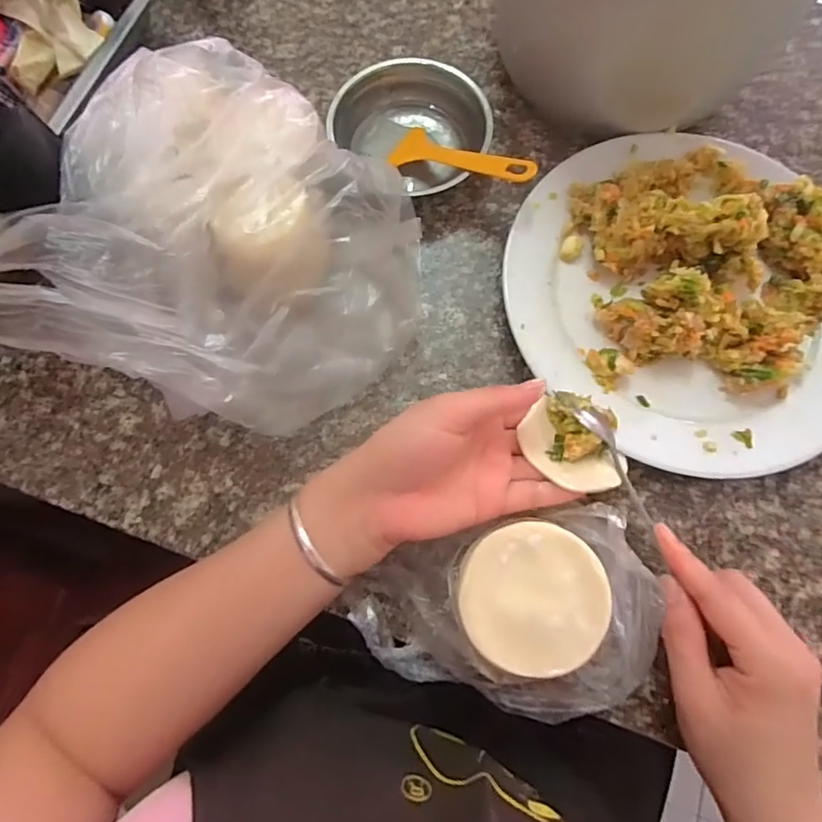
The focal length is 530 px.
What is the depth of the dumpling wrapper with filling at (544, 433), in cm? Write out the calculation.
Endpoints: (531, 407), (619, 487)
Physical size: about 7.2 cm
Size in the image = sqrt((619 - 531)^2 + (487 - 407)^2) = 119 px
Distance from the camera = focal length * physical size / size in the image = 530 * 7.2 / 119 = 32.1 cm
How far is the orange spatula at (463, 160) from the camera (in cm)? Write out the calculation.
Endpoints: (392, 149), (538, 167)
Physical size: about 10.6 cm
Size in the image = sqrt((538 - 392)^2 + (167 - 149)^2) = 147 px
Distance from the camera = focal length * physical size / size in the image = 530 * 10.6 / 147 = 38.2 cm
